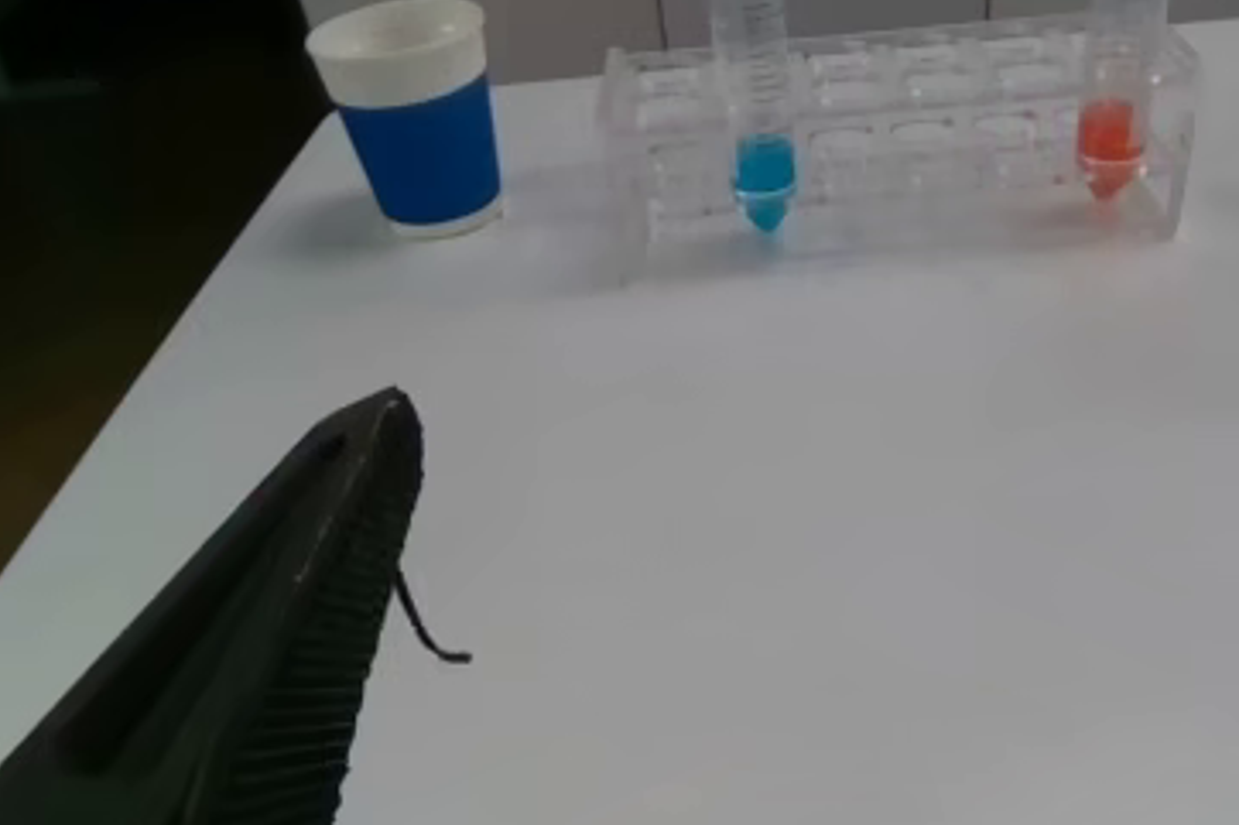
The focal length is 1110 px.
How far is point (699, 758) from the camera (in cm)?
29.2
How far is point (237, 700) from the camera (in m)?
0.078
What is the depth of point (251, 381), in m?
0.445
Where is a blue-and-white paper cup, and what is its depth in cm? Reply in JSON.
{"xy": [439, 172], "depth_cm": 50.3}
